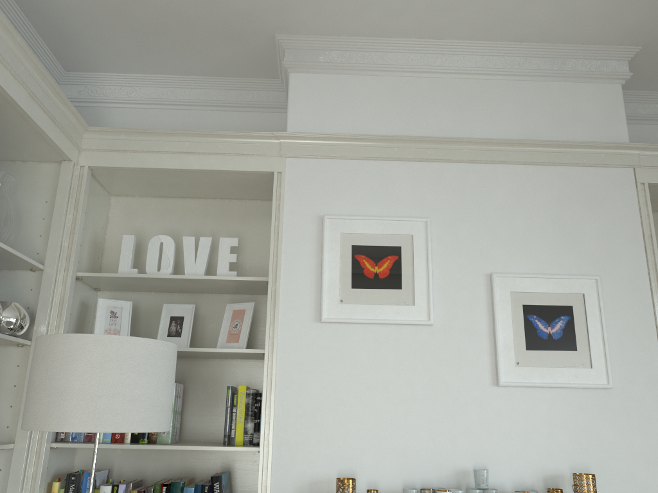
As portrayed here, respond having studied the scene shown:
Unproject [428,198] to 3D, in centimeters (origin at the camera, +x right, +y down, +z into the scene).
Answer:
(47, -23, 269)

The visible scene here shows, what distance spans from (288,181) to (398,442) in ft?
4.15

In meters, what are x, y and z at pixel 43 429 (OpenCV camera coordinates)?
(-0.79, 0.51, 1.57)

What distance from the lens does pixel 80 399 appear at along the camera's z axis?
1580mm

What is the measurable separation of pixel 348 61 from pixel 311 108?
0.32 m

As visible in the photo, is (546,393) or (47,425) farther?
(546,393)

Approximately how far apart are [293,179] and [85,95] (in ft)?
4.64

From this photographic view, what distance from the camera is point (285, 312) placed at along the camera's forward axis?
2.51 meters

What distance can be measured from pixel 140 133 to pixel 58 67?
33.1 inches

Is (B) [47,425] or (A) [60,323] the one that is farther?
(A) [60,323]

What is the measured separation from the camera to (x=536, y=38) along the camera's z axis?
9.27 ft

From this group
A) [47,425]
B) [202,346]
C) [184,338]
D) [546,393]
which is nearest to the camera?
[47,425]

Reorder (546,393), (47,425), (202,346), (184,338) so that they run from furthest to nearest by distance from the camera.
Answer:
(202,346), (184,338), (546,393), (47,425)

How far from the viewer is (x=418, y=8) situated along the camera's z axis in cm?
263

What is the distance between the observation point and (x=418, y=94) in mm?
2840

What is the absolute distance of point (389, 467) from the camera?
2.34 meters

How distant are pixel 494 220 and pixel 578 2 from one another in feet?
3.44

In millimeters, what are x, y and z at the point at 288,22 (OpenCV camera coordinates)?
(-193, -1080, 2741)

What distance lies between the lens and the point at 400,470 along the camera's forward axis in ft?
7.68

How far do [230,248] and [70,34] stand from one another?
1368mm

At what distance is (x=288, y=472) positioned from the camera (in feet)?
7.64

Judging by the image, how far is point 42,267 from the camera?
97.1 inches

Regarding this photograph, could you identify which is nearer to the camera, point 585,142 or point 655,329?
point 655,329
